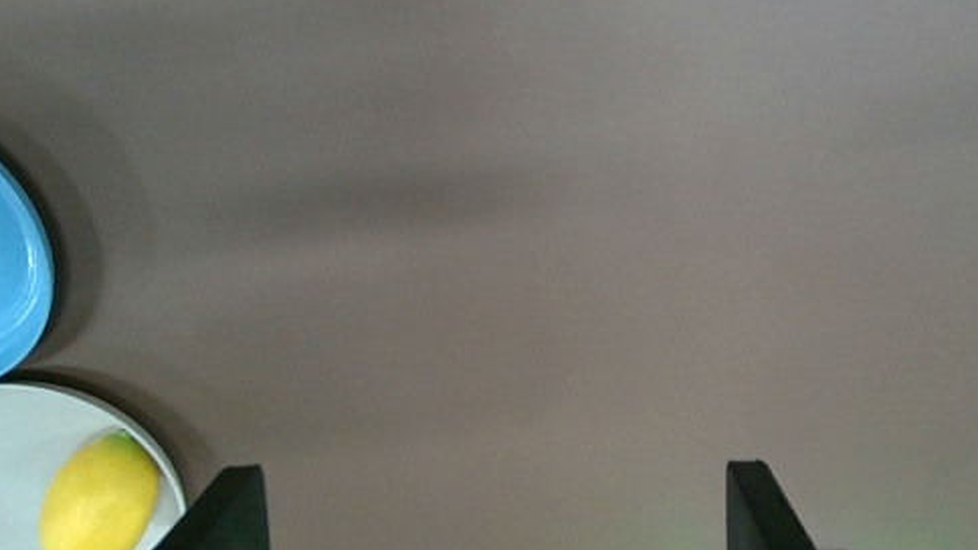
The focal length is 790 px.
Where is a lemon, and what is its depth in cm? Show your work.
Location: (98, 504)
Opposite edges: (61, 468), (136, 544)
Size in the image = √((136 − 61)² + (544 − 468)²) = 107 px
Physical size ≈ 6.7 cm
Distance from the camera = focal length × physical size / size in the image = 790 × 6.7 / 107 = 49.5 cm
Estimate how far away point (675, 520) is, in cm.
54.8
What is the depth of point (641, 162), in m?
0.443
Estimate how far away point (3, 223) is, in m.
0.443
